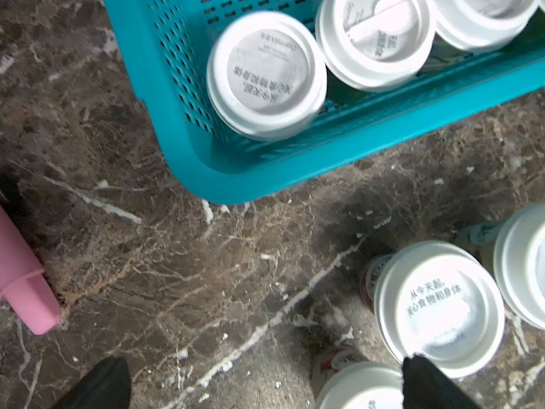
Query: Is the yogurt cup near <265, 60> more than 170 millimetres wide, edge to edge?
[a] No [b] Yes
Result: a
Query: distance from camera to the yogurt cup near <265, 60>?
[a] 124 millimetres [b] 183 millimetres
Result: b
